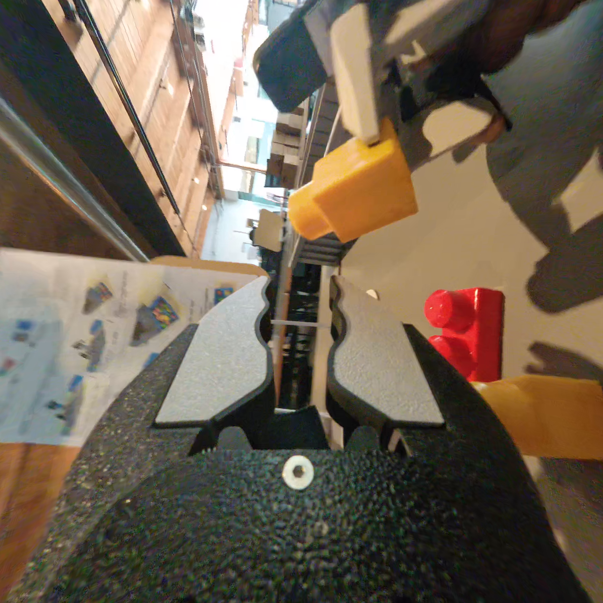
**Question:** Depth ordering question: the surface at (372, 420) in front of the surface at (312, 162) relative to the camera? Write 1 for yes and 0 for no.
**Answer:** 1

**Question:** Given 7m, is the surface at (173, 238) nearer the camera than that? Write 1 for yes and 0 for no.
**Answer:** 1

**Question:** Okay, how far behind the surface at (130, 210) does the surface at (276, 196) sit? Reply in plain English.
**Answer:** 0.83m.

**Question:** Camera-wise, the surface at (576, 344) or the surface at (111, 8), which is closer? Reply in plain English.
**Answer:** Going with the surface at (576, 344).

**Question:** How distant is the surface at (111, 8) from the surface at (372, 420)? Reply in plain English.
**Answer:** The distance is about 5.83m.

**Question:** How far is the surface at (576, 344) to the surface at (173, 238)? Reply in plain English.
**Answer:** Around 4.57m.

